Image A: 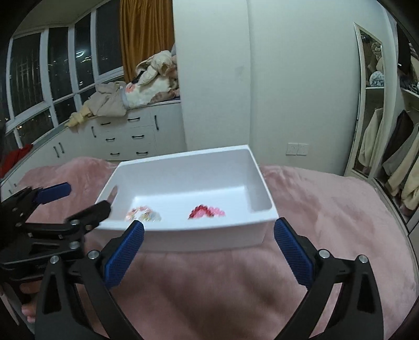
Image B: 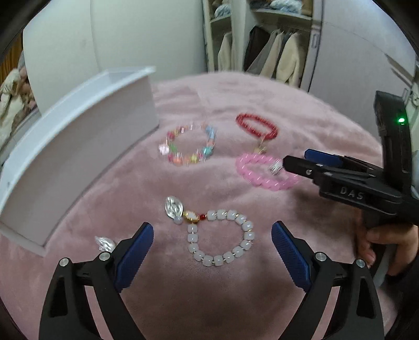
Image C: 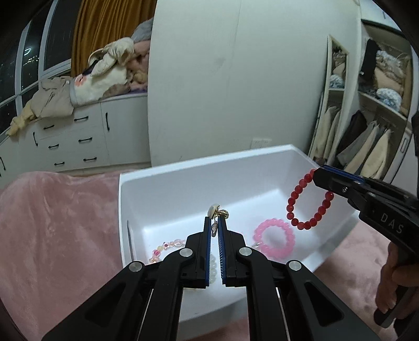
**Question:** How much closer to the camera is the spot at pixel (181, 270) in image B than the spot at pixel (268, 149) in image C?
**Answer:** 11.7 cm.

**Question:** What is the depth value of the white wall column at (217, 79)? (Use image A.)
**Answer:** Approx. 71.8 cm.

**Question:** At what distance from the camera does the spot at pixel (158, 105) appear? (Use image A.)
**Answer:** Approx. 113.8 cm.

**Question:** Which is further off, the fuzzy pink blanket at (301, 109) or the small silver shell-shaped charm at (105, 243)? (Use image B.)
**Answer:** The fuzzy pink blanket.

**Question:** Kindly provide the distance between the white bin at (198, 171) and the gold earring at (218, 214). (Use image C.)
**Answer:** Approx. 9.2 cm.

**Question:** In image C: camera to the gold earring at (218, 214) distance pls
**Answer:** Approx. 12.6 cm.

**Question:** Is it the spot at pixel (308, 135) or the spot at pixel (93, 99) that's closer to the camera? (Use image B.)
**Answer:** The spot at pixel (93, 99).

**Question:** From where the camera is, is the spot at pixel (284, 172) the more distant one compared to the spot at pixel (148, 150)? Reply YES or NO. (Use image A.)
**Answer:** NO.

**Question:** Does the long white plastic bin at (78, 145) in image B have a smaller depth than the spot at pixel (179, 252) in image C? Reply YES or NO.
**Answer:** NO.

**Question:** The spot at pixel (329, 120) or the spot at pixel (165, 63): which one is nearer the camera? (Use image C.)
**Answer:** The spot at pixel (165, 63).

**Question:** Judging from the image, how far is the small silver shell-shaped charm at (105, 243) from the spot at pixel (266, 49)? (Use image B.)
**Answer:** Approx. 185.8 cm.

